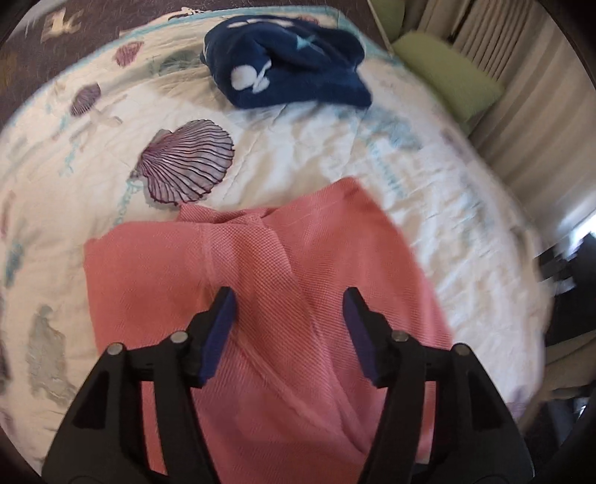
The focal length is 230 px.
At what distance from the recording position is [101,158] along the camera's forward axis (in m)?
0.19

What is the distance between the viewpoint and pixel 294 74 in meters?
0.22

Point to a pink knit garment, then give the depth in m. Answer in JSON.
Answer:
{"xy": [260, 298], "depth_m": 0.123}

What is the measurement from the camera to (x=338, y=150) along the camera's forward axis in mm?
224

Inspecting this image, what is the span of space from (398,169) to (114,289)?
0.28 m

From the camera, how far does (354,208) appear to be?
0.565 ft

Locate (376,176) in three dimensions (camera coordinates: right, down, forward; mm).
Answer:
(89, -59, 214)

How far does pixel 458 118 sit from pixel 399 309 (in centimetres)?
91.4

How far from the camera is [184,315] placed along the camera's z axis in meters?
0.12

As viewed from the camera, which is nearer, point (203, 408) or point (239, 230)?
point (203, 408)

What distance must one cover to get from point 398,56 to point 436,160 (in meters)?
0.93

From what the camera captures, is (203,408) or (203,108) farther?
(203,108)

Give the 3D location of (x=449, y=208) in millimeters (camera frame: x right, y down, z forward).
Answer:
(182, -30, 212)

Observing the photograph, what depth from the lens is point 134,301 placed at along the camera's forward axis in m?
0.11

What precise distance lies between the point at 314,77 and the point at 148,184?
0.720 feet

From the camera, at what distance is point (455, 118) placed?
0.63 m

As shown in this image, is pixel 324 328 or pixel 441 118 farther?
pixel 441 118

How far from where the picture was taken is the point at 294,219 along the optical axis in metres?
0.16

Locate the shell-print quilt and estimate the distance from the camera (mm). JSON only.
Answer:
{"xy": [298, 148], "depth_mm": 219}
